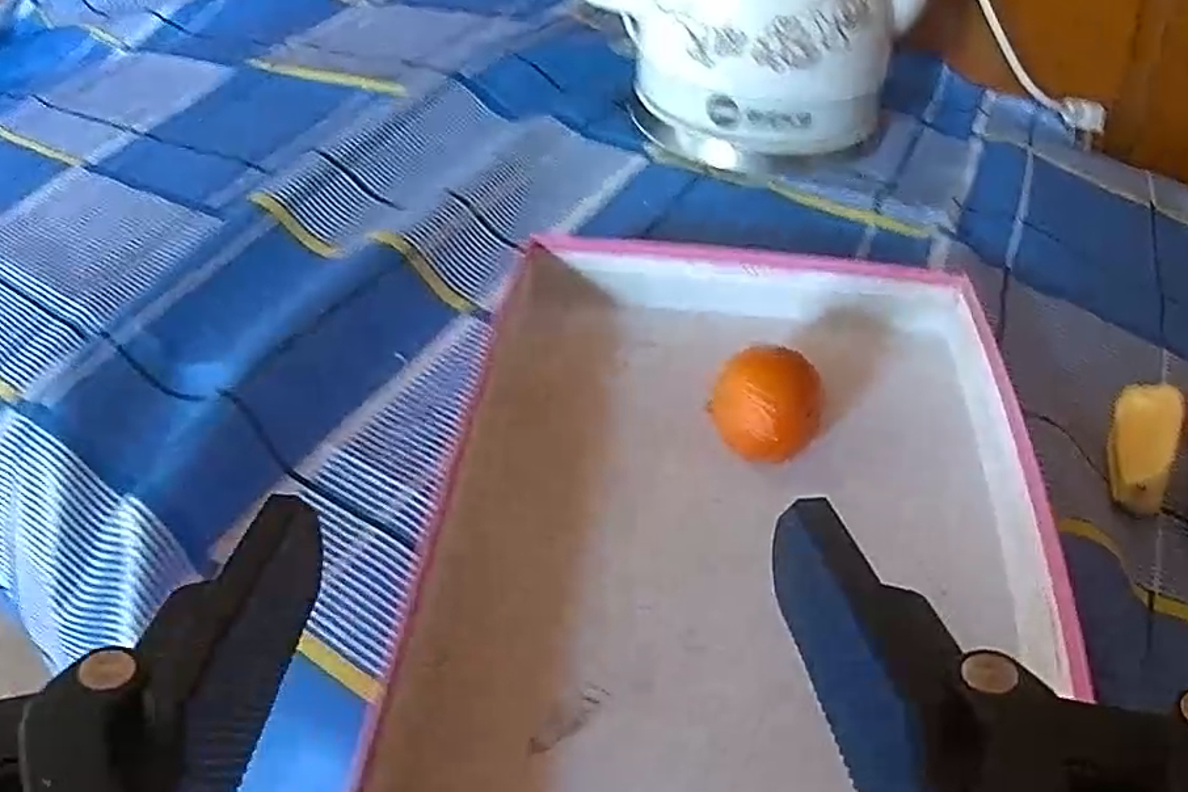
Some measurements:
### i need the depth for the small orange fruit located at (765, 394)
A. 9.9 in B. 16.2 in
A.

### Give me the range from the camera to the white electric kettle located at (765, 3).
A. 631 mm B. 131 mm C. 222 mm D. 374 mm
D.

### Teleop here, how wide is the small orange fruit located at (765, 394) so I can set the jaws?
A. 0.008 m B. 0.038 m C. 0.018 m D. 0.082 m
B.

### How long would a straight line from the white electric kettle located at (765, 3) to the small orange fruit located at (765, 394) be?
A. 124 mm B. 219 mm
B.

